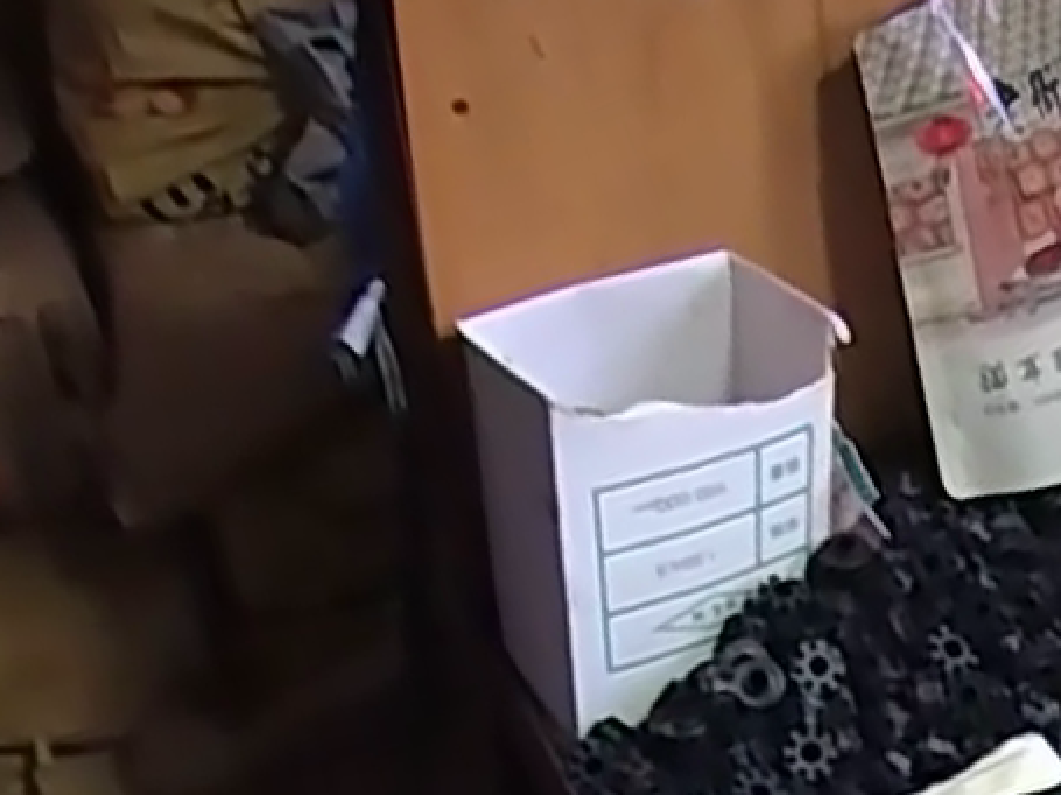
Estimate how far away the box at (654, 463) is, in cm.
61.3
